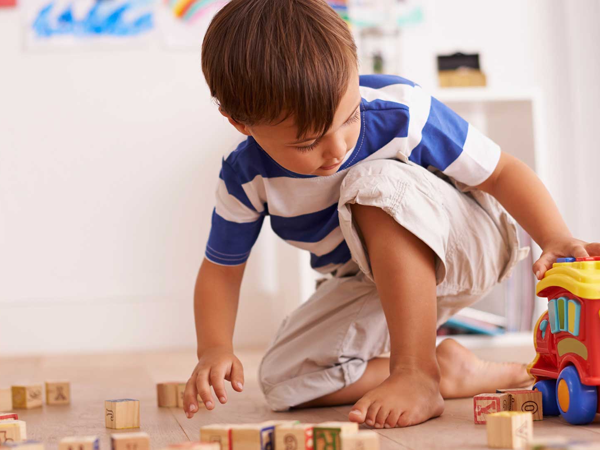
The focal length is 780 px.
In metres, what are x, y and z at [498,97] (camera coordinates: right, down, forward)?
(0.46, -0.30, 1.84)

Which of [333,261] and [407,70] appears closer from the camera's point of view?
[333,261]

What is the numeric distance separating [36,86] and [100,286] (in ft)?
1.78

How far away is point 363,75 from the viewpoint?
1.04 meters

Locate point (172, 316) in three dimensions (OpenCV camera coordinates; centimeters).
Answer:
(-33, 24, 198)

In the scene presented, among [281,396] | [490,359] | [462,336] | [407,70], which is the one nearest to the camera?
[281,396]

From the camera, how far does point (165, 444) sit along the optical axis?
29.4 inches

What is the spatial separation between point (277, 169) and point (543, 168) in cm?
102

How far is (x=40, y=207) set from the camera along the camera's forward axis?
1967mm

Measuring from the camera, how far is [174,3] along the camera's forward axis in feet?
6.60

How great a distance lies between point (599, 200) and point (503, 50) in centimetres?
48

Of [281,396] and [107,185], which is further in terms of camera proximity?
[107,185]

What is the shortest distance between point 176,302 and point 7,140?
0.60 meters

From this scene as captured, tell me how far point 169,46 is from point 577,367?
5.03ft

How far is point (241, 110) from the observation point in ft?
2.66

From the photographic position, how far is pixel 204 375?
87 centimetres

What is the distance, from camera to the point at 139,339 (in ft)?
6.49

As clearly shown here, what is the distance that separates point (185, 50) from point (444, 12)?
2.34 feet

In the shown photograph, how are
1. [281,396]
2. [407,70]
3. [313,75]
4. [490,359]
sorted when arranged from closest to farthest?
1. [313,75]
2. [281,396]
3. [490,359]
4. [407,70]

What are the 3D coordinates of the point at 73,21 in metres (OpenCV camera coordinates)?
(-0.59, -0.53, 1.99)

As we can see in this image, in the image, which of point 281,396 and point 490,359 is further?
point 490,359

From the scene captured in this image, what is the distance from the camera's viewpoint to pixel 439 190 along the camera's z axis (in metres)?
0.96

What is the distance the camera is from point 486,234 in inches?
40.1
